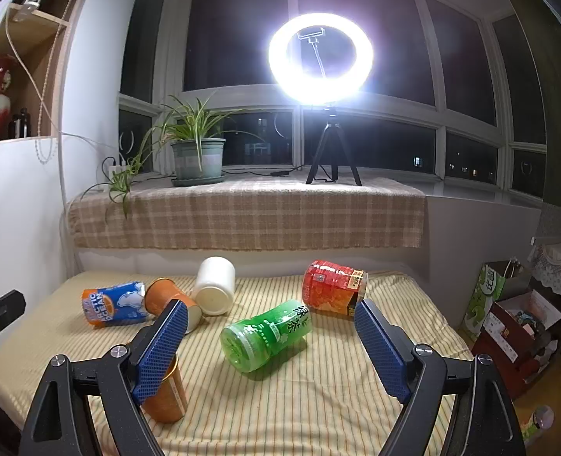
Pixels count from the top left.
Query: Depth estimate for the checked cloth at (x=244, y=215), please. (Unit: cm) Roughly is fine.
Result: 48 centimeters
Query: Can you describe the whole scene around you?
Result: I see a table with a striped cloth, holding several cans and cups lying or standing on it. Behind it is a window sill draped with a checked cloth, with a potted plant and a glowing ring light on a tripod. It looks dark outside the large windows, and there are boxes on the right.
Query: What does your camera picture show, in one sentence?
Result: It shows colorful cans and a few cups on a cloth-covered table in front of large dark windows, with a bright ring light and a potted plant on the sill.
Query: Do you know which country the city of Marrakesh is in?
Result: Morocco.
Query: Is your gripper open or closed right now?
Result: It's open.
